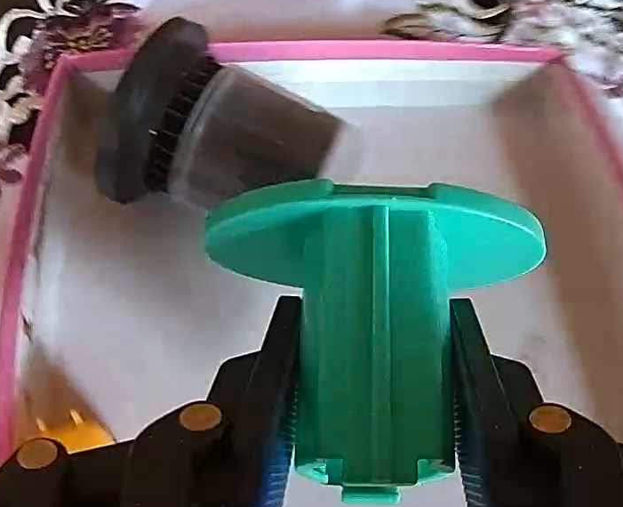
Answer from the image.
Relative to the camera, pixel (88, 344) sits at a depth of 6.0 inches.
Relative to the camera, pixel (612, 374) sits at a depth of 6.3 inches.
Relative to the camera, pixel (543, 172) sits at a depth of 7.6 inches.
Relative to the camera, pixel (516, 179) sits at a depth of 7.5 inches.
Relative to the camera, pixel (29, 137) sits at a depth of 7.4 inches.
